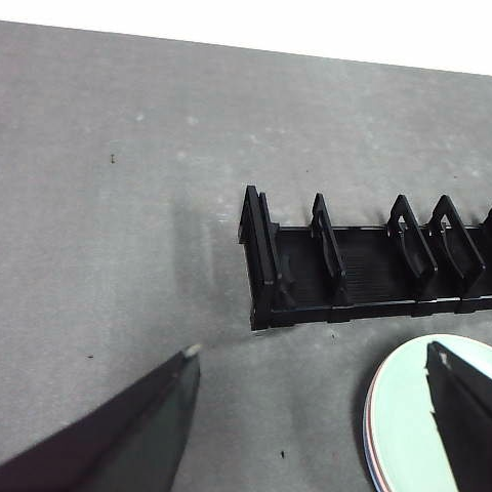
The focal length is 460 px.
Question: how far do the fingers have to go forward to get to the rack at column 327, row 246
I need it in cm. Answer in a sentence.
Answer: In the gripper's forward direction, the gap from the tips to the rack at column 327, row 246 measures 32.0 cm.

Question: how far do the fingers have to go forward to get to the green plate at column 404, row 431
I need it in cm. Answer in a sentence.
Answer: In the gripper's forward direction, the gap from the tips to the green plate at column 404, row 431 measures 22.6 cm.

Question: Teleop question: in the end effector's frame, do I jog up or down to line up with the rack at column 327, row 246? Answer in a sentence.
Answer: For pointing at the rack at column 327, row 246, the required vertical shift in the gripper's frame is down.

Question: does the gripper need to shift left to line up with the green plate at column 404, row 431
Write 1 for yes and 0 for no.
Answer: 0

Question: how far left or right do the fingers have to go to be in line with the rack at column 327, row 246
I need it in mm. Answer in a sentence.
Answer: The left-right offset of the rack at column 327, row 246 with respect to the end effector is 12 mm right.

